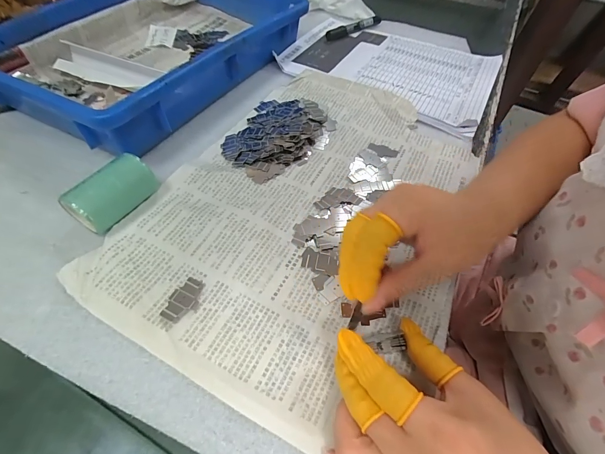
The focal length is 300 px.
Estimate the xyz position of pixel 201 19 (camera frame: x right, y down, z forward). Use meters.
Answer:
(-0.163, -0.334, 0.489)

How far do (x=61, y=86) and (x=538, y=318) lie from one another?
0.54 metres

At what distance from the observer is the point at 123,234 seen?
0.26 metres

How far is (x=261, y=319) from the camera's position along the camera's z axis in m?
0.22

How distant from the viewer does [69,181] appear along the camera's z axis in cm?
29.5

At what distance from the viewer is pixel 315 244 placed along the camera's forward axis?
26.4 cm

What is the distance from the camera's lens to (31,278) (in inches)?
9.04

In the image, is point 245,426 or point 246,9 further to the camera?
point 246,9

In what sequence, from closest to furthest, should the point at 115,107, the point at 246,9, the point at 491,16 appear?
the point at 115,107
the point at 246,9
the point at 491,16

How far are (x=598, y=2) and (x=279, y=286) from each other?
835mm

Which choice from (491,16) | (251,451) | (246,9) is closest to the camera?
(251,451)

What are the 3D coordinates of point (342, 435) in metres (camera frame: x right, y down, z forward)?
(0.022, 0.115, 0.167)

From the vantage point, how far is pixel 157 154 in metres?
0.32

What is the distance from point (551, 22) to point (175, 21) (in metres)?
0.57

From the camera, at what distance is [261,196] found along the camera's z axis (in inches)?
11.62

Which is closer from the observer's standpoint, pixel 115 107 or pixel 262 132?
pixel 115 107

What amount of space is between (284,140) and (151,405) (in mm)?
260

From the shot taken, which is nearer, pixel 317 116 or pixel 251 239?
pixel 251 239

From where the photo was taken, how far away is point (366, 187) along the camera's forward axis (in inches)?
12.09

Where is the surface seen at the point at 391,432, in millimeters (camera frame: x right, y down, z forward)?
(46, 105, 155)

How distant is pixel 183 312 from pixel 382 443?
153mm

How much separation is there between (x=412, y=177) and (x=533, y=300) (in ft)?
0.52

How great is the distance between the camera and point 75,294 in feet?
0.73
